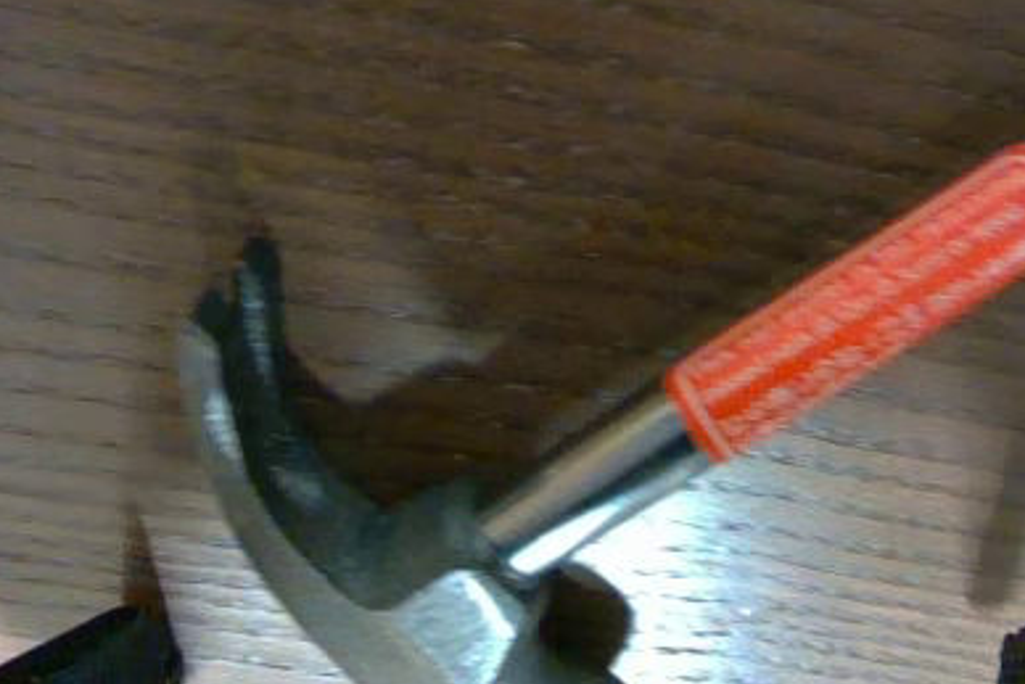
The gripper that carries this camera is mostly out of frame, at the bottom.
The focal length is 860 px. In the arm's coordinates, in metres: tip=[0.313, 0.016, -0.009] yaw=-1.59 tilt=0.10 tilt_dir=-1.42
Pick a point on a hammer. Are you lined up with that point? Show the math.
Hammer: pixel (431, 590)
Spot straight below the gripper: (578, 661)
Gap right in the image ≈ -0.014 m
Gap up in the image ≈ 0.019 m
Image right, in the arm's axes = (cos(yaw), sin(yaw)) = (cos(-1.59), sin(-1.59)) = (-0.019, -1.000)
Image up, in the arm's axes = (-sin(yaw), cos(yaw)) = (1.000, -0.019)
Move = gap right * image right + gap up * image up = -0.014 * (-0.019, -1.000) + 0.019 * (1.000, -0.019) = (0.019, 0.014) m
New position = tip + move = (0.313, 0.016) + (0.019, 0.014) = (0.332, 0.030) m
Distance to move = sqrt(0.019^2 + 0.014^2) = 0.024 m
Lined up (within 0.02 m)? 0.024 >= 0.02, so no
